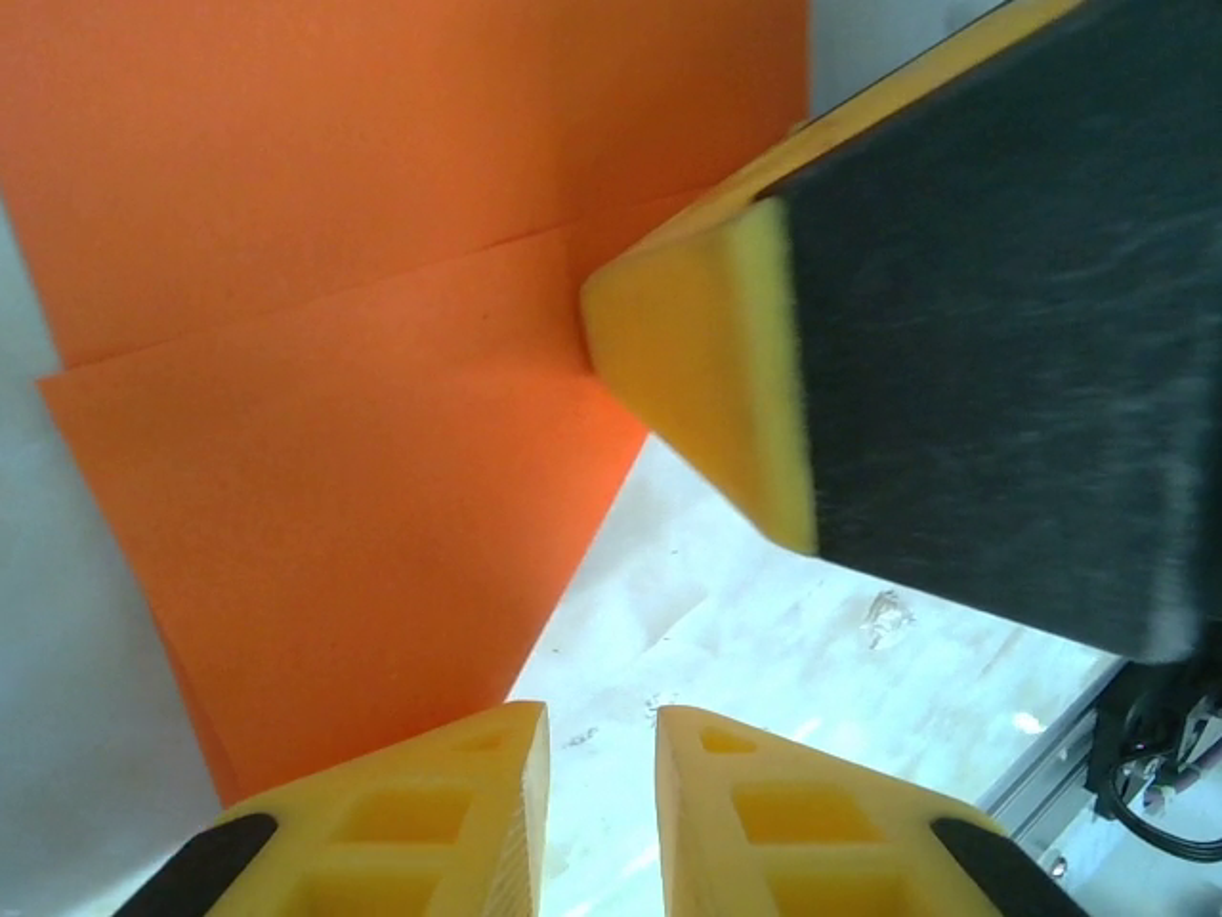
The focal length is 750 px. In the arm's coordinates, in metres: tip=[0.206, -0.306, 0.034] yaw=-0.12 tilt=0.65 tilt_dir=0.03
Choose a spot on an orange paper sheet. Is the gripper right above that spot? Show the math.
Orange paper sheet: at (316, 224)
Where the gripper would land: (518, 658)
Offset right in the picture ~ -0.021 m
Offset up in the picture ~ 0.061 m
Picture right, in the arm's axes = (cos(yaw), sin(yaw)) = (cos(-0.12), sin(-0.12)) = (0.993, -0.120)
Picture up, in the arm's axes = (-sin(yaw), cos(yaw)) = (0.120, 0.993)
Move = offset right * picture right + offset up * picture up = -0.021 * (0.993, -0.120) + 0.061 * (0.120, 0.993) = (-0.014, 0.063) m
Goal = tip + move = (0.206, -0.306) + (-0.014, 0.063) = (0.192, -0.243) m
Length of the move = sqrt((-0.014)**2 + 0.063**2) = 0.065 m
Lined up (within 0.02 m)? 0.065 >= 0.02, so no
